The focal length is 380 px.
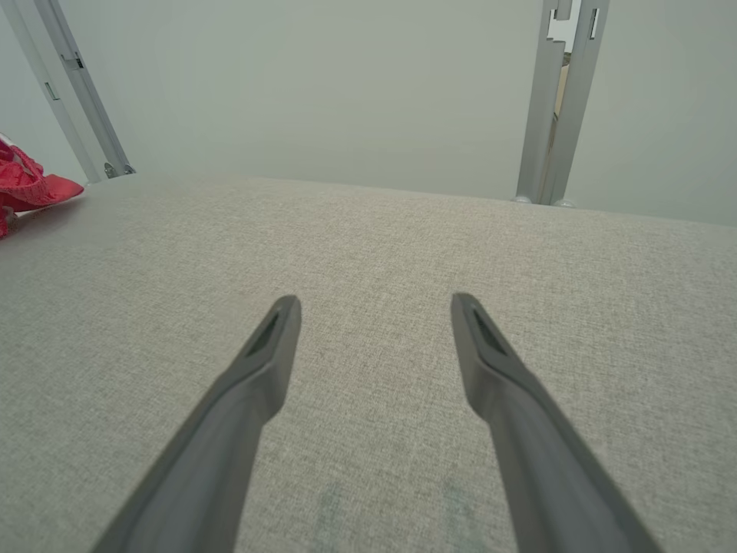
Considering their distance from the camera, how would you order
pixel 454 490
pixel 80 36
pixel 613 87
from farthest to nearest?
1. pixel 80 36
2. pixel 613 87
3. pixel 454 490

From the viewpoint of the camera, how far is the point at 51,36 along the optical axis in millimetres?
771

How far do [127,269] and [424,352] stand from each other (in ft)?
0.816

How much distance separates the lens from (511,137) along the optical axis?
1.928 feet

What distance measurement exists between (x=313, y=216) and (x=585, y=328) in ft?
0.775

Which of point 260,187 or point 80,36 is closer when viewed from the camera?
point 260,187

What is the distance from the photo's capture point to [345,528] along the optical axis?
143 millimetres

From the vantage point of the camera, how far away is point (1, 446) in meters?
0.187

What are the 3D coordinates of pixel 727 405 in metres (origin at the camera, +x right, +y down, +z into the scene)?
(0.161, 0.058, 0.166)

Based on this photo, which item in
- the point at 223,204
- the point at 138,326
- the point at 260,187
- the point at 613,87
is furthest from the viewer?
the point at 613,87

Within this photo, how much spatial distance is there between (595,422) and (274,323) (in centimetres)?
15.0

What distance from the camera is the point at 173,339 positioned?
0.753ft

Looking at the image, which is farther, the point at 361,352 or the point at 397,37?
the point at 397,37

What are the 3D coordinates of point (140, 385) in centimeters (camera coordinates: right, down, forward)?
(-12.5, 6.0, 20.5)

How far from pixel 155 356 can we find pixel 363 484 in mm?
145

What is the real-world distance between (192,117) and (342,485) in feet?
2.866

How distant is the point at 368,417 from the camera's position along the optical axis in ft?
0.580

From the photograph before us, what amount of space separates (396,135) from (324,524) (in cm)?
61.9

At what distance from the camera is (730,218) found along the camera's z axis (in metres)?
0.525

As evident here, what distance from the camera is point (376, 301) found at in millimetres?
239

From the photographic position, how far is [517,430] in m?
0.070

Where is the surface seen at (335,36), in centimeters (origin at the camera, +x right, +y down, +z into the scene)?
(-5.3, -38.6, 60.3)
